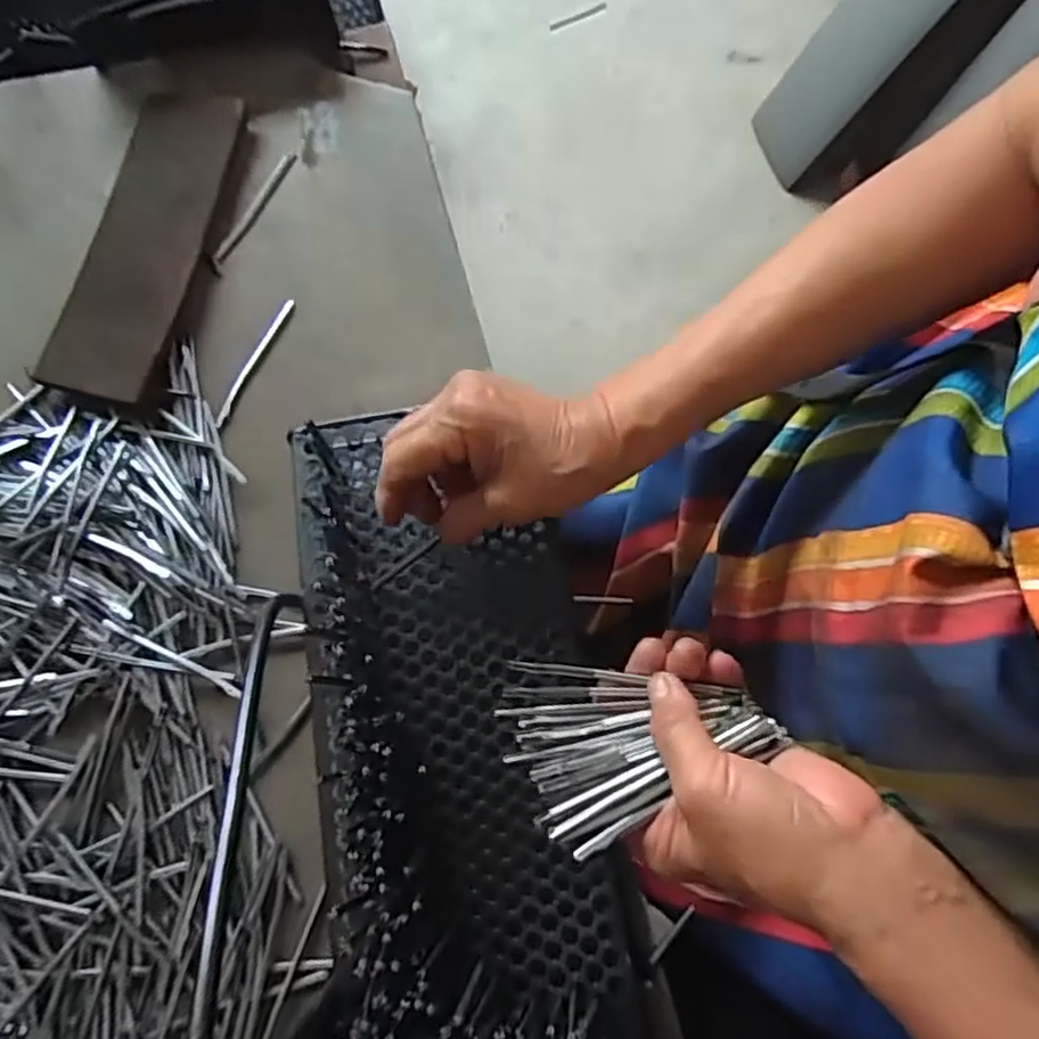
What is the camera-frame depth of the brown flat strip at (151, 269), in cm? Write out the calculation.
Edges: (208, 98), (87, 395)
True size across the view: about 23.0 cm
Apparent size = sqrt((208 - 87)^2 + (395 - 98)^2) = 321 px
Focal length: about 760 px
Depth = focal length * true size / apparent size = 760 * 23.0 / 321 = 54.5 cm
